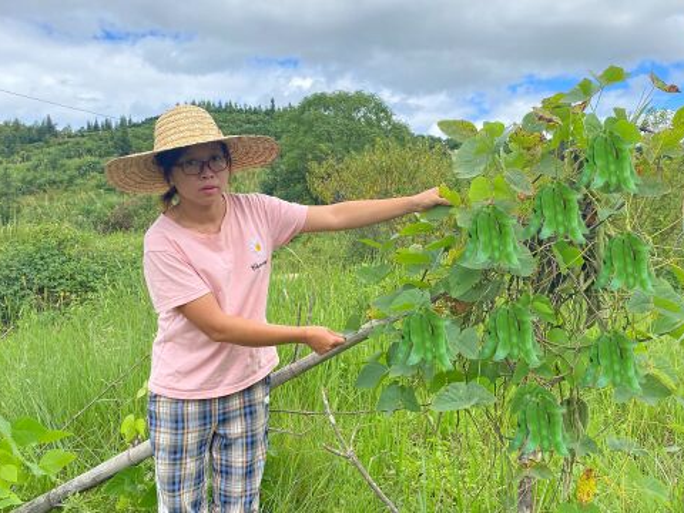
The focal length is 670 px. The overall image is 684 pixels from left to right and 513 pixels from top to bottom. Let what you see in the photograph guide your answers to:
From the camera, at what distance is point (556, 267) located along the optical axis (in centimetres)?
114

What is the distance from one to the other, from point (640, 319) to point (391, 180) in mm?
7640

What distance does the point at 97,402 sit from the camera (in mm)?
2830

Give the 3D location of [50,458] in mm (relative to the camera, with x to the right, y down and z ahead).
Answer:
(-623, 432, 1479)

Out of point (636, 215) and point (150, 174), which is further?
point (150, 174)

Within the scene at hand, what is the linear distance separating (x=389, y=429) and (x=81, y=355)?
152 cm

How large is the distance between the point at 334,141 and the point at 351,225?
18444mm

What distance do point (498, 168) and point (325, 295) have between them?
282 centimetres

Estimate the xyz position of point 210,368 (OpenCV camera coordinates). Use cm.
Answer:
(-37, 31, 191)

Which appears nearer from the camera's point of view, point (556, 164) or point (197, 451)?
point (556, 164)

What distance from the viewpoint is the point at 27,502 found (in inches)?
90.7

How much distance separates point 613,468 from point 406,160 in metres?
6.75

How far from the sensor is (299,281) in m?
4.11

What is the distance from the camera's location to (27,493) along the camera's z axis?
8.03ft

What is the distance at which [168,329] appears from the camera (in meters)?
1.93

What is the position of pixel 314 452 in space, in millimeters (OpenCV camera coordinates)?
(-98, 702, 2416)

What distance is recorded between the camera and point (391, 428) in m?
2.54

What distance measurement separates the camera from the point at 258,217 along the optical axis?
2039mm

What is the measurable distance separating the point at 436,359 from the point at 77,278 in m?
9.30

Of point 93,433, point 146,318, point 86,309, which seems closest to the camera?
point 93,433

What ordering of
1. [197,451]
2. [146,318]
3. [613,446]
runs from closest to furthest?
[613,446]
[197,451]
[146,318]

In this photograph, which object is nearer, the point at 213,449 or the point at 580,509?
the point at 580,509

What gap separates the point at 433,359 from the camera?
1063 mm
